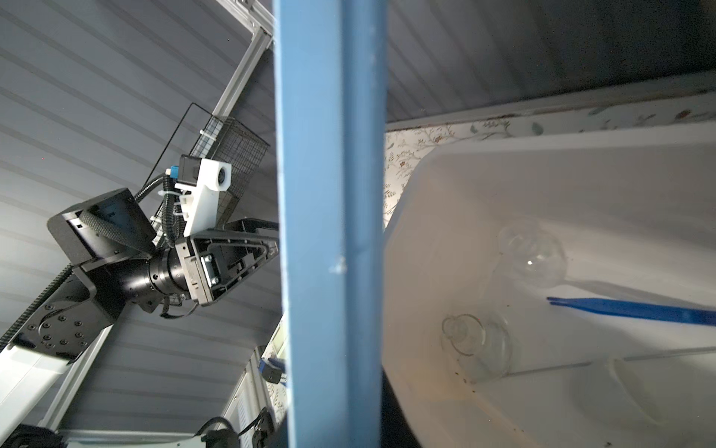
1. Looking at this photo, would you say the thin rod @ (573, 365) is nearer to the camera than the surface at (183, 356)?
Yes.
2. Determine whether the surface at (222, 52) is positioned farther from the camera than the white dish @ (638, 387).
Yes.
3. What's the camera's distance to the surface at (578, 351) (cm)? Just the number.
24.5
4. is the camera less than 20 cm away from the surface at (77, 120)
No.
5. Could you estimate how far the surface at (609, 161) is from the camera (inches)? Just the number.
6.2
